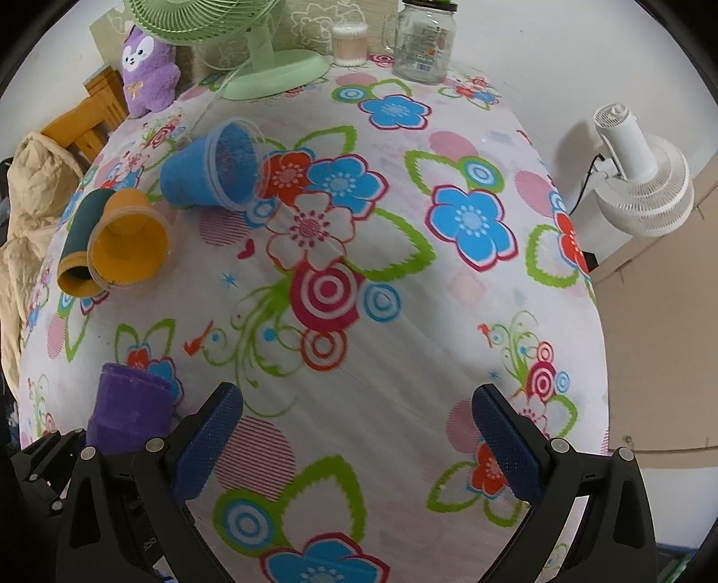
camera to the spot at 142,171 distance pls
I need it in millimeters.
Estimated at 245 mm.

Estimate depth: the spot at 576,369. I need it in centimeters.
Its depth is about 16.4 cm.

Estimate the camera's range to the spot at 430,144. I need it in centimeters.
Maybe 23.8 cm.

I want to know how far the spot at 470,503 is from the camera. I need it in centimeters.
Depth: 13.7 cm.

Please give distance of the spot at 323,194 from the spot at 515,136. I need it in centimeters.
Estimated: 25.8 cm.

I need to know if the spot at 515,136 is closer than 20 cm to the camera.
no

